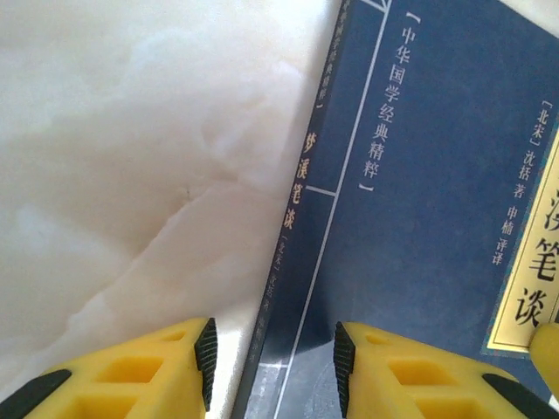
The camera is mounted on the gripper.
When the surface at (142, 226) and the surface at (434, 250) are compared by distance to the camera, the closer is the surface at (142, 226).
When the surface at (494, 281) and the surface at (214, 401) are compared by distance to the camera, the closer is the surface at (214, 401).
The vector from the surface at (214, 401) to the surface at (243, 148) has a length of 0.072 m.
